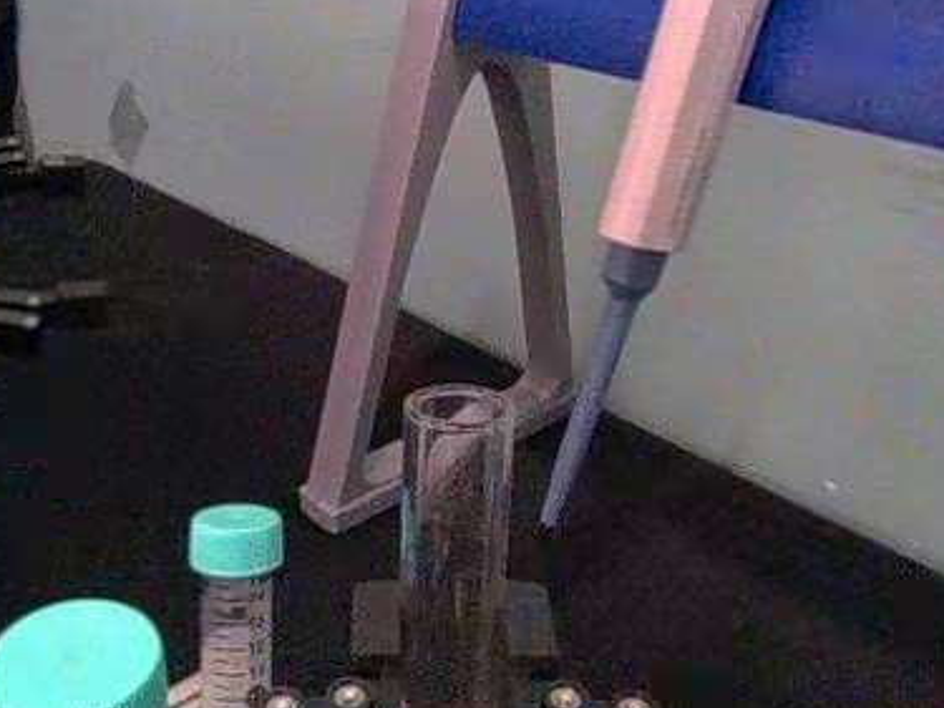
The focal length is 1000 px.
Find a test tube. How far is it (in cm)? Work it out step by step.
Position in the image: (456, 676)
Edge pixels: (401, 597), (502, 600)
Apparent span = √((502 - 401)² + (600 - 597)²) = 101 px
Real span ≈ 1.5 cm
Depth = focal length × real span / apparent span = 1000 × 1.5 / 101 = 14.9 cm
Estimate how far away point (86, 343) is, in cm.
59.2
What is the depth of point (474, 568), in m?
0.14
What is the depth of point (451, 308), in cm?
60.7
